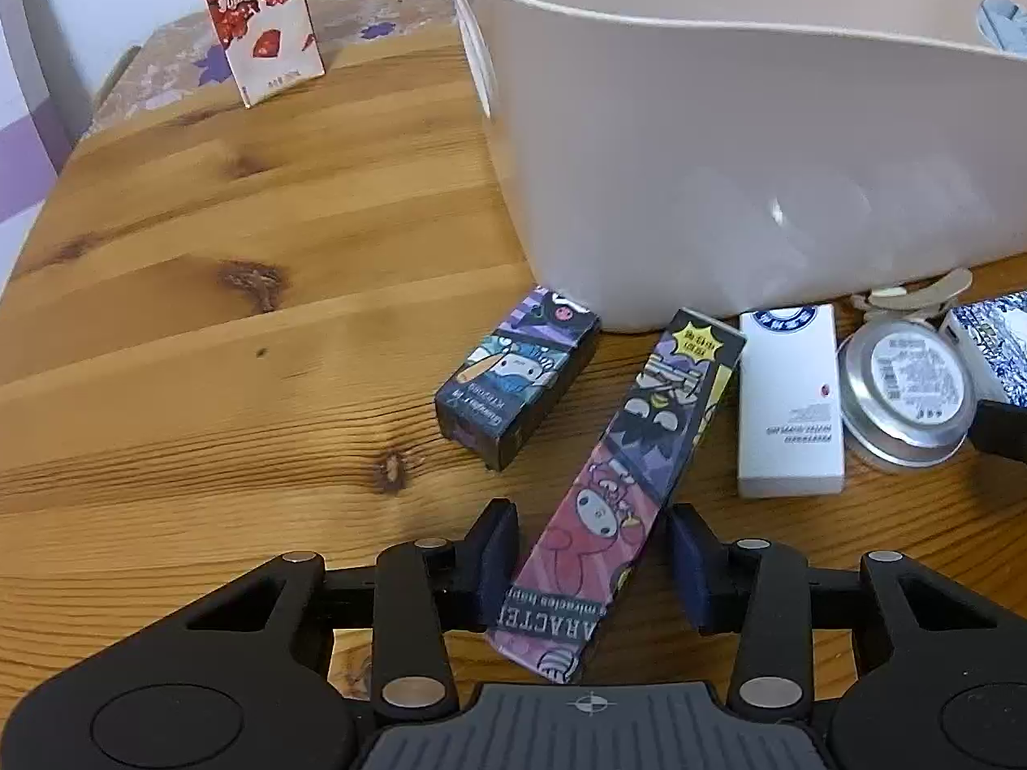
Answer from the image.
Which way should the gripper drift, left or right, to bump into the beige plastic bin at pixel column 745, row 91?
Right.
Is the beige plastic bin at pixel column 745, row 91 closest to the left or right edge of the photo?
Right.
